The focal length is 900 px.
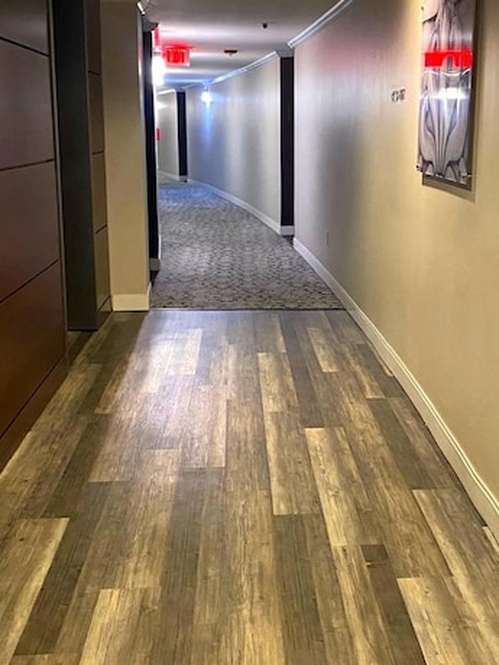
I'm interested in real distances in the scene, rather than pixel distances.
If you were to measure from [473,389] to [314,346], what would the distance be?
2.55 m

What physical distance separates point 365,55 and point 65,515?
3.97 m

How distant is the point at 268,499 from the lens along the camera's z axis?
3556 mm

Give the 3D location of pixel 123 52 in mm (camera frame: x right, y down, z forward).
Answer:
(-939, -2104, 6806)

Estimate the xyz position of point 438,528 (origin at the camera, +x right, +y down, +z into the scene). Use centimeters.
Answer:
(70, 72, 328)

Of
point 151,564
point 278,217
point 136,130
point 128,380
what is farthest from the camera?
point 278,217

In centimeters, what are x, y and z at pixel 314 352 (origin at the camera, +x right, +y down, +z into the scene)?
(43, 13, 584)

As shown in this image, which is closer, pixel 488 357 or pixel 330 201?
pixel 488 357

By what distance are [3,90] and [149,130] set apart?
171 inches

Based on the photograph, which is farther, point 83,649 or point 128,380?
point 128,380

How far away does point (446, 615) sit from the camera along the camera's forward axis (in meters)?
2.70

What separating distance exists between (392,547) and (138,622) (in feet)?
3.09

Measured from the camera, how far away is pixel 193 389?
16.5 ft

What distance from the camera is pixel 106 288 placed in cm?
694

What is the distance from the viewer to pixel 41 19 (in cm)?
464

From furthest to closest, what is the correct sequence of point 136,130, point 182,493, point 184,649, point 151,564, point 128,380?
point 136,130
point 128,380
point 182,493
point 151,564
point 184,649

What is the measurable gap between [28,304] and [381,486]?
1.90 m

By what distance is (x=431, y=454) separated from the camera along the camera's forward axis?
4.00 meters

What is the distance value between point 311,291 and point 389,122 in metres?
2.81

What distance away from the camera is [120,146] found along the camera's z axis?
22.7ft

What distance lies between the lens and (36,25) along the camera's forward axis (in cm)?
453

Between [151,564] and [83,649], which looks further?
[151,564]

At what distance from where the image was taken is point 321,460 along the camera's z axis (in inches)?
155
